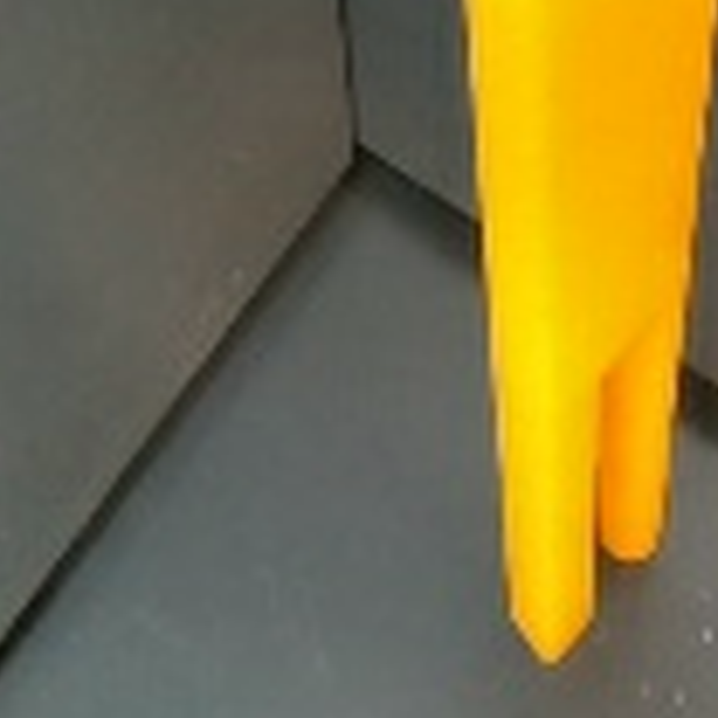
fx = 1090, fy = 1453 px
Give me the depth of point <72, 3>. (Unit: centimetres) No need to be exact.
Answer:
27 cm.
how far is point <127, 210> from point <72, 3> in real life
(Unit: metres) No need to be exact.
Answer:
0.04 m.
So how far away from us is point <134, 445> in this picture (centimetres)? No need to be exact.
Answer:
27 cm.
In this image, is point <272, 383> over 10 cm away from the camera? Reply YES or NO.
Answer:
YES.
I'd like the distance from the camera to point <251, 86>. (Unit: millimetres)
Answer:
291 mm.
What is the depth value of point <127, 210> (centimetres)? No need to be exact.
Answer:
27 cm.
